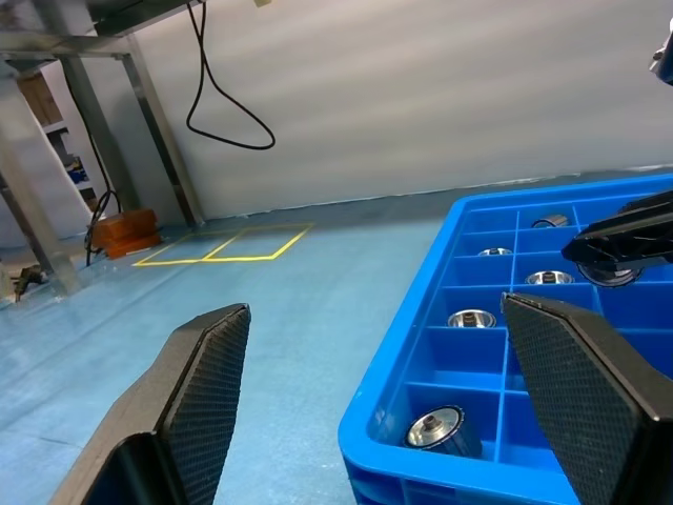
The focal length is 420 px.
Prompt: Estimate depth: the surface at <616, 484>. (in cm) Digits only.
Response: 6.5

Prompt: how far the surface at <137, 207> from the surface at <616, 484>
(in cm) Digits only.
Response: 103.7

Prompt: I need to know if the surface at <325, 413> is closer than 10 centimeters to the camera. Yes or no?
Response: No.

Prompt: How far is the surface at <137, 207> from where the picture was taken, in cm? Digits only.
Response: 95.7

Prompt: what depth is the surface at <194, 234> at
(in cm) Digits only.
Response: 82.7

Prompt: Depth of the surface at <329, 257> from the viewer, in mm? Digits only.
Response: 537

